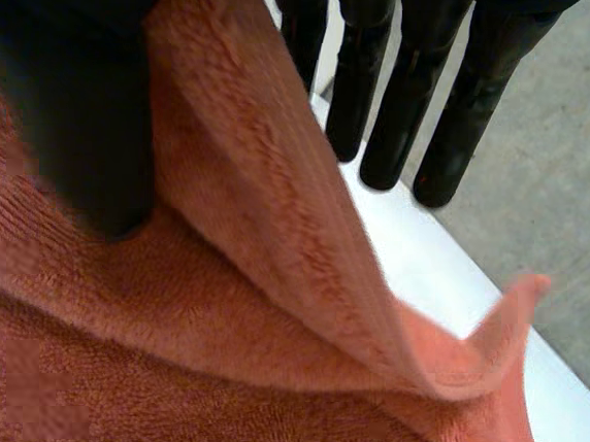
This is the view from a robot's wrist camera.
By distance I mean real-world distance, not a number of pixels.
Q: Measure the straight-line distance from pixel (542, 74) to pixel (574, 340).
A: 33.5 cm
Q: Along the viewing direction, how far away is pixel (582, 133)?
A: 47.4 cm
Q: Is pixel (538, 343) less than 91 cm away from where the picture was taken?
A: yes
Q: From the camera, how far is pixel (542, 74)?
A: 52.4 cm
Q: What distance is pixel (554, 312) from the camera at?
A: 45.8 cm
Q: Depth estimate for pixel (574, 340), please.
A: 43.8 cm
